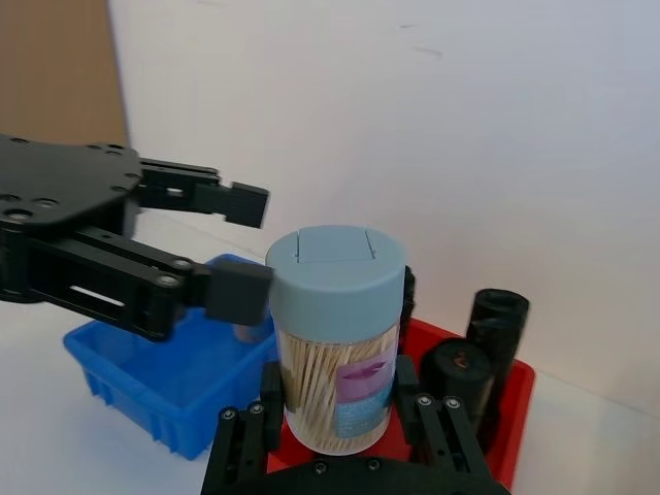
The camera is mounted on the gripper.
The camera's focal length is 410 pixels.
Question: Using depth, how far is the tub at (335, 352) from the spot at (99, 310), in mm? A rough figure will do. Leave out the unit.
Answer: 69

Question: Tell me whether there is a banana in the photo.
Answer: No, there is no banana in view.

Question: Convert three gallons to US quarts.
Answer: Three gallons is equal to 12 US quarts.

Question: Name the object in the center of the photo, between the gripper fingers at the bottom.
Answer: A container of toothpicks.

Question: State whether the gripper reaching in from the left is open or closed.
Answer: It is open.

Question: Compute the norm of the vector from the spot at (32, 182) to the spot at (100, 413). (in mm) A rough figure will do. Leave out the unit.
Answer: 370

